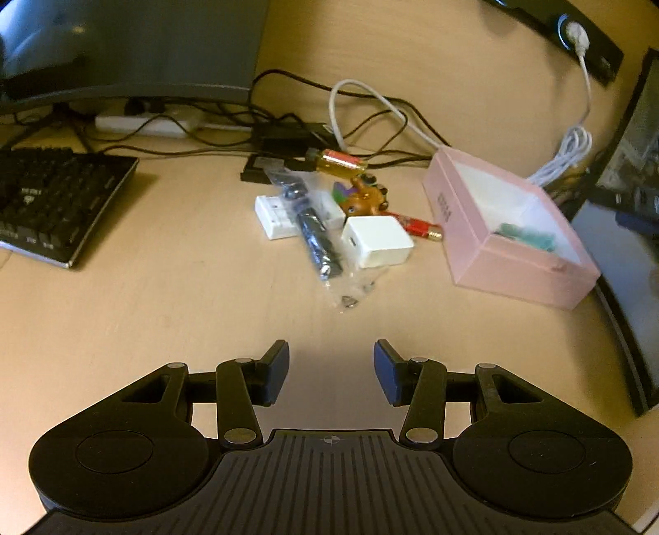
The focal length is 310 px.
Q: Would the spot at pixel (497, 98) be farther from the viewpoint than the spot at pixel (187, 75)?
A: Yes
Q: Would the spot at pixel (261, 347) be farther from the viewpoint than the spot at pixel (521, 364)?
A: No
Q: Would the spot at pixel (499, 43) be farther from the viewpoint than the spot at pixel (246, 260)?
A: Yes
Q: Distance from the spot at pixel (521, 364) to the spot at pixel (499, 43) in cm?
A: The estimated distance from the spot at pixel (521, 364) to the spot at pixel (499, 43) is 41.9 cm.
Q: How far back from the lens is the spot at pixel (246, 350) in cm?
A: The photo places the spot at pixel (246, 350) at a depth of 20.7 cm.
